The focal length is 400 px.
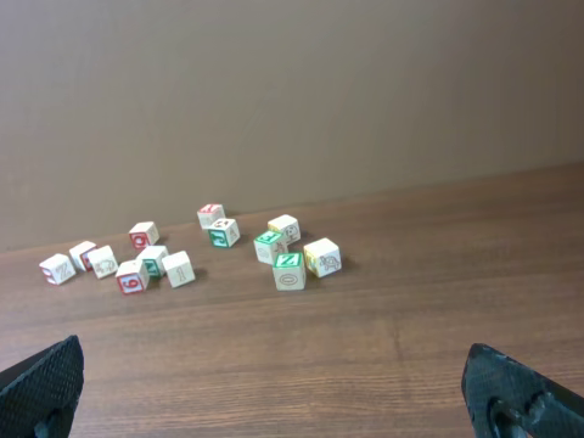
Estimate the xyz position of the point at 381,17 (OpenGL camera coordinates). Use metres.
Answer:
(0.116, 0.262, -0.516)

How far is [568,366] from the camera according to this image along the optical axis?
0.967ft

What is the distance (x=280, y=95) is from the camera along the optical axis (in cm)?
56.1

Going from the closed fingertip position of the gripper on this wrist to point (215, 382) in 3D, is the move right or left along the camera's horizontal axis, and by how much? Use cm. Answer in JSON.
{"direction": "left", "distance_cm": 6.0}

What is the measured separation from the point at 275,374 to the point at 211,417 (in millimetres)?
62

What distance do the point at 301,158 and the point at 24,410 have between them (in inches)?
21.68

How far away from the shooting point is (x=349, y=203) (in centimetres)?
60.5

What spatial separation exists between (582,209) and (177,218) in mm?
562

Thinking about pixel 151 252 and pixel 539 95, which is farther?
pixel 539 95

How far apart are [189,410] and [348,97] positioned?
44.2 centimetres

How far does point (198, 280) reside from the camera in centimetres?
48.2

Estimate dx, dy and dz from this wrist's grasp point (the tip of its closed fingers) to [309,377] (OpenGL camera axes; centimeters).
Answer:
(1.9, -9.5, -22.9)

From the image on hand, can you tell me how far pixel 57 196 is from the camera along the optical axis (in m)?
0.63

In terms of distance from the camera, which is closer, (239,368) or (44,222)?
(239,368)

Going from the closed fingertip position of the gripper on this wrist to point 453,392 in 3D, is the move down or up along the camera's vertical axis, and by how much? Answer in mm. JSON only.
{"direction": "down", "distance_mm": 91}

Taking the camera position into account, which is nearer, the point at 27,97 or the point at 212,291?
the point at 212,291

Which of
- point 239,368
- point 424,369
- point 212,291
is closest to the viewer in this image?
point 424,369

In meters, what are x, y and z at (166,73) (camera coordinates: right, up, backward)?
(-0.177, 0.205, -0.545)

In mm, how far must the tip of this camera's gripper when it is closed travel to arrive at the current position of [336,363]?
256

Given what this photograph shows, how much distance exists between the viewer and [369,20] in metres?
0.52

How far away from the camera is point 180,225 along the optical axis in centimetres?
64.0

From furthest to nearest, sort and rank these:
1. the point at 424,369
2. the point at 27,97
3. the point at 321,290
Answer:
the point at 27,97 → the point at 321,290 → the point at 424,369

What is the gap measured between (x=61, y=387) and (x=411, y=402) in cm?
26.5

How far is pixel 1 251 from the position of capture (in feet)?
2.22

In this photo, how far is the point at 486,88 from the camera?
21.88 inches

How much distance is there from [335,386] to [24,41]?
59.2cm

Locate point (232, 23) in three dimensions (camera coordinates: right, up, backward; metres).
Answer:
(-0.078, 0.259, -0.517)
